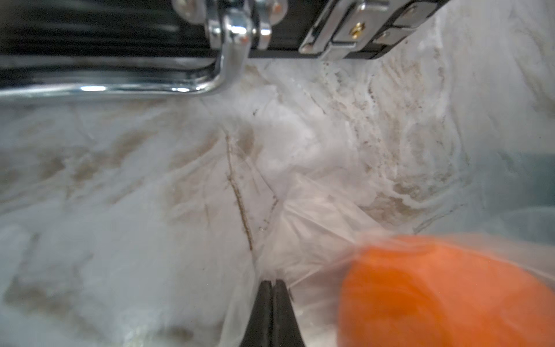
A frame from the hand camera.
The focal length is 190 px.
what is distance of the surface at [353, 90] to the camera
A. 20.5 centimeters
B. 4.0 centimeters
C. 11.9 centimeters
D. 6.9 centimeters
C.
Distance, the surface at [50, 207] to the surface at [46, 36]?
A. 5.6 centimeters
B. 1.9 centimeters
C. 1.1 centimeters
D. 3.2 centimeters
A.
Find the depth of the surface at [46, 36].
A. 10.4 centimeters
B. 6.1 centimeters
B.
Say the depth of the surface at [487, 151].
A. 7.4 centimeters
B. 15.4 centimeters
B.
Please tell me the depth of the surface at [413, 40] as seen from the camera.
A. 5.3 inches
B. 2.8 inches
A.
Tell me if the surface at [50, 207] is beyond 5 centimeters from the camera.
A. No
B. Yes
B.
